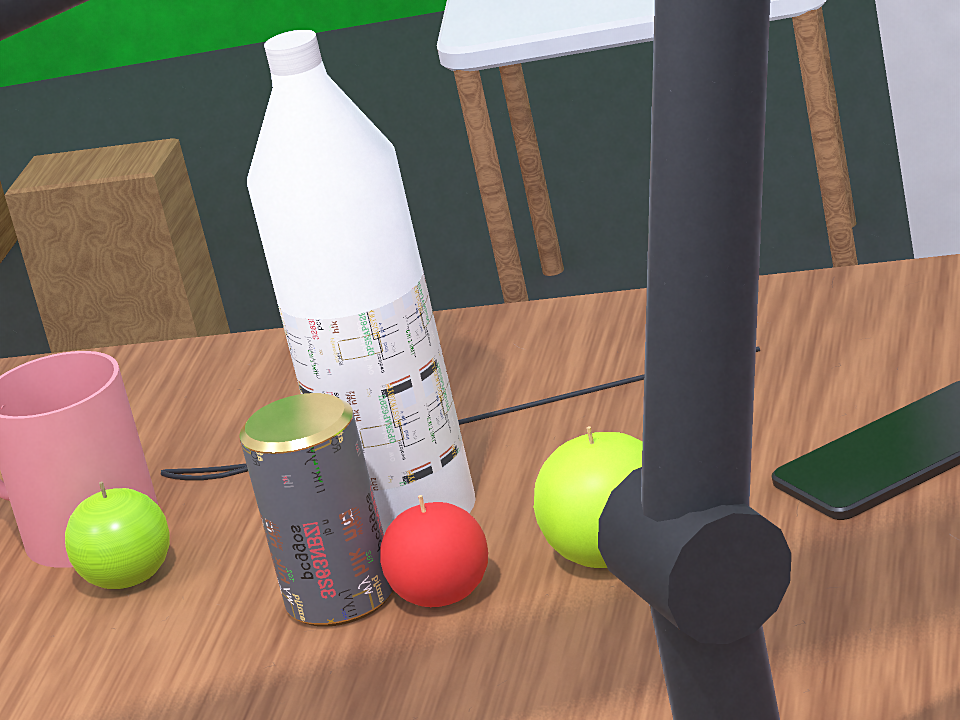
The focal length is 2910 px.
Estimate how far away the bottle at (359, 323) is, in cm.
174.2
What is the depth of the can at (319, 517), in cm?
167.4
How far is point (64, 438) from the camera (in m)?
1.773
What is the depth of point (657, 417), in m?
1.301
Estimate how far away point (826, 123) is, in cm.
324.2
